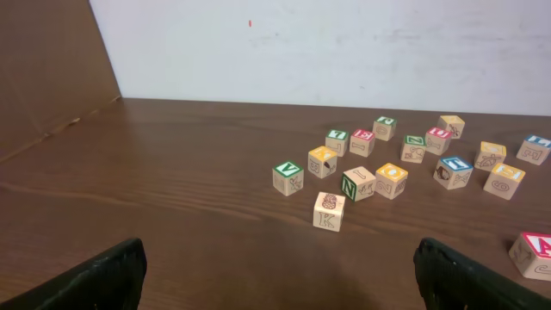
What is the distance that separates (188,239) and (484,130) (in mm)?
526

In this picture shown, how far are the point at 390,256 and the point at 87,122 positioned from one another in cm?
61.3

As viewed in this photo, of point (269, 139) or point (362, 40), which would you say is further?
point (362, 40)

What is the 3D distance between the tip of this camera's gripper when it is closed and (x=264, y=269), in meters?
0.195

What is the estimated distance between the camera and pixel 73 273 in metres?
0.068

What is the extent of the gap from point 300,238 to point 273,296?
0.236 ft

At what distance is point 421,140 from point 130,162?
45.1 centimetres

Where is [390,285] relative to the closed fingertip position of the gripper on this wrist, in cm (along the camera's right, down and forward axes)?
(10.5, 8.6, 16.1)

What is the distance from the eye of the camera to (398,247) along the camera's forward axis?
29.2 cm

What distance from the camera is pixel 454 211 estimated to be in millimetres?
333

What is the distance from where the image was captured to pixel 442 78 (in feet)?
1.770

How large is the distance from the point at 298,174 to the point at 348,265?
0.127 m

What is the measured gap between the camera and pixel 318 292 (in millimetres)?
253

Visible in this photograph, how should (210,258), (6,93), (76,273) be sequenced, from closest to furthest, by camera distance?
(76,273)
(210,258)
(6,93)

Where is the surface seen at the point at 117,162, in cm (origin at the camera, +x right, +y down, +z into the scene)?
(-25.6, 1.1, 44.5)

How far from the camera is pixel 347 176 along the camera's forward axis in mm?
348

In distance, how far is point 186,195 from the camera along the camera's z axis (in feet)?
1.224

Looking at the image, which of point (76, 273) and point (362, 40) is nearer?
point (76, 273)

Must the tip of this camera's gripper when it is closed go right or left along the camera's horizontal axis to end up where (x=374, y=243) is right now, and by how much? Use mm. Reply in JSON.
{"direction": "right", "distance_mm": 103}

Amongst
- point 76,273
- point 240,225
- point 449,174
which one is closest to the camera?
point 76,273

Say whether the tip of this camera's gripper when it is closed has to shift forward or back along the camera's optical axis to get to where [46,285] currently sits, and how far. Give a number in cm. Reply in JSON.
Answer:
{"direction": "back", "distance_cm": 3.2}

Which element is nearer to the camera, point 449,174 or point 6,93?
point 449,174

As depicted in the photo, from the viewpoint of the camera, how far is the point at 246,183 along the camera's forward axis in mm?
389

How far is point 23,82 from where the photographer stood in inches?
18.93

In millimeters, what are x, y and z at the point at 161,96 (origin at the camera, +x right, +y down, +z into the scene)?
(-284, -145, 681)

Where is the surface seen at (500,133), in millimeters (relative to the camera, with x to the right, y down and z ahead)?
(393, -39, 488)

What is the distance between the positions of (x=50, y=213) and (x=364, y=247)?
38.3 cm
